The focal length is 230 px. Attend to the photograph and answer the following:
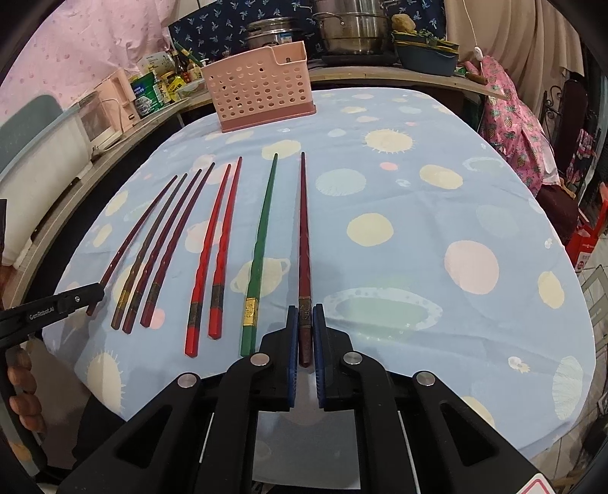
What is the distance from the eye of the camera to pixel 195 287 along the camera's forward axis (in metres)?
0.16

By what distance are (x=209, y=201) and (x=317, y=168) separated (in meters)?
0.12

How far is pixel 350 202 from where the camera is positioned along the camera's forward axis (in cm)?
19.7

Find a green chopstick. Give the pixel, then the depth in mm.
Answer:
(262,227), 194 mm

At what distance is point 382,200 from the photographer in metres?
0.19

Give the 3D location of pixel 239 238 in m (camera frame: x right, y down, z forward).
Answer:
(-0.056, -0.014, 0.194)

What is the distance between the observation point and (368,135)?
0.28 m

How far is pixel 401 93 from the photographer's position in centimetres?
42.2

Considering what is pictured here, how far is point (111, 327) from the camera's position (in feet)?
0.51

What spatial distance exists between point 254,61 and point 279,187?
26.4cm

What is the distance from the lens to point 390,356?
116 mm

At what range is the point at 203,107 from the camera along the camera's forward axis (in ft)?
2.06

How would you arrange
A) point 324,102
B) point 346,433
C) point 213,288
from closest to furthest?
point 346,433 < point 213,288 < point 324,102

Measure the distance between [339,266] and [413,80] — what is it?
67.1cm

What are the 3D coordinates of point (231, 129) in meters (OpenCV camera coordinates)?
(-0.141, -0.238, 0.385)

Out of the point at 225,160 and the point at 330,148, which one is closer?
the point at 330,148

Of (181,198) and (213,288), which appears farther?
(181,198)

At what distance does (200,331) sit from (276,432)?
0.09 metres
